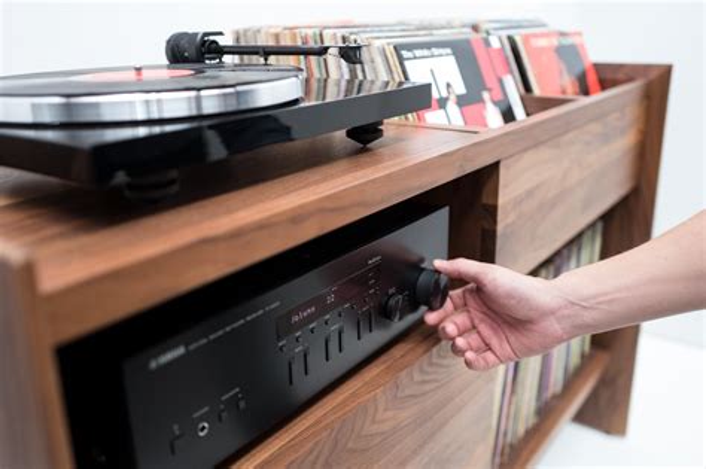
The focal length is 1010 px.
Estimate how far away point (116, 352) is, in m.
1.13
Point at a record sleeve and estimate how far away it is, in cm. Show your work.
Pixel: (463, 79)
Edge pixels: (396, 43), (525, 115)
Span in pixels = √((525 - 396)² + (115 - 43)²) = 148 px
Real span ≈ 25.9 cm
Distance from the camera = focal length · real span / span in pixels = 1010 · 25.9 / 148 = 176.8 cm
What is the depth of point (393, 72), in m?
1.63
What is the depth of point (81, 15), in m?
1.70
